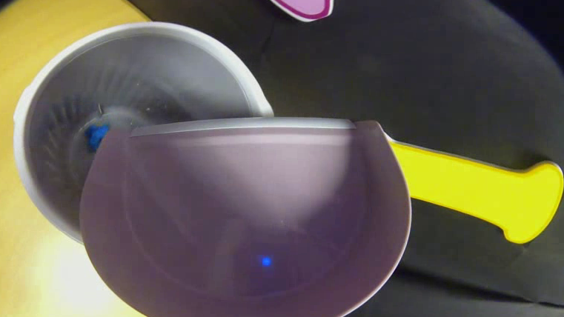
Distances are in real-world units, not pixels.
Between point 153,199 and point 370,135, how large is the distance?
0.576 ft

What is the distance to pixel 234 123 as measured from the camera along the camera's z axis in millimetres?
175

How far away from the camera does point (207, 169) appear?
0.548 feet

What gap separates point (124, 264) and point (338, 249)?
14.5cm

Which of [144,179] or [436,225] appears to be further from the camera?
[436,225]

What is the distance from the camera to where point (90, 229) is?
10.2 centimetres

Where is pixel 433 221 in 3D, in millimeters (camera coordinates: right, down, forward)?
(278, 107, 351)

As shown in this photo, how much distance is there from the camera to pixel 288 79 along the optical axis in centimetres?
31.5

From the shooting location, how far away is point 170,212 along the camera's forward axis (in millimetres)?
153

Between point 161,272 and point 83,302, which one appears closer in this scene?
point 161,272

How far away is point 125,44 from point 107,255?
0.21 metres

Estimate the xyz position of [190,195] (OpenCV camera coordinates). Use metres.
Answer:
(-0.066, 0.029, 0.161)

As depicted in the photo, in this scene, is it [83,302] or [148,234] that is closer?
[148,234]

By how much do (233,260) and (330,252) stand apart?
68 mm

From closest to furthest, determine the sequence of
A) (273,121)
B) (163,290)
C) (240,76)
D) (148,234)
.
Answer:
1. (163,290)
2. (148,234)
3. (273,121)
4. (240,76)

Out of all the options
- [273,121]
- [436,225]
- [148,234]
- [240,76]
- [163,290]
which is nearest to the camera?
[163,290]

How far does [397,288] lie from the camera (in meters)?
0.44

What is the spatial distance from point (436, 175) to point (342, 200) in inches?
6.43

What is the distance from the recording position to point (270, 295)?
0.423ft

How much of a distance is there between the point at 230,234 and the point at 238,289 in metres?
0.04

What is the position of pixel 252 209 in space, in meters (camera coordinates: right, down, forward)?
(-0.021, 0.041, 0.165)

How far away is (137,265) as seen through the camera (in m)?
0.12

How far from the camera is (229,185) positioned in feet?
0.55
